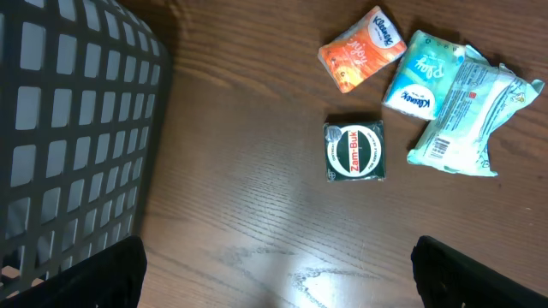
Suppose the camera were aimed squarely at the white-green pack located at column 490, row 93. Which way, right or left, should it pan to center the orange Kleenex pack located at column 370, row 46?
left
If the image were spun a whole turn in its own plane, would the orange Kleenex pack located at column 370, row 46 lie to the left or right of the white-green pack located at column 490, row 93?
left
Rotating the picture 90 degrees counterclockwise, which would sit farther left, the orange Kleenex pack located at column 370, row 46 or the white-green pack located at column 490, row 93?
the orange Kleenex pack
